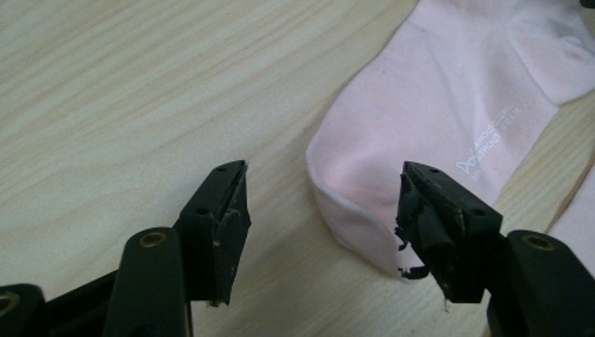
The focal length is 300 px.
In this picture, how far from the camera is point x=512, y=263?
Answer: 2.4 inches
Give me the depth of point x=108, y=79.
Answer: 5.2 inches
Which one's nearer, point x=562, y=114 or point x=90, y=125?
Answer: point x=90, y=125
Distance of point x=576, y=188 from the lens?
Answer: 5.4 inches
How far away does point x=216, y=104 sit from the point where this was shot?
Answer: 5.3 inches
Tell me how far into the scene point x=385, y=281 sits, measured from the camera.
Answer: 4.7 inches
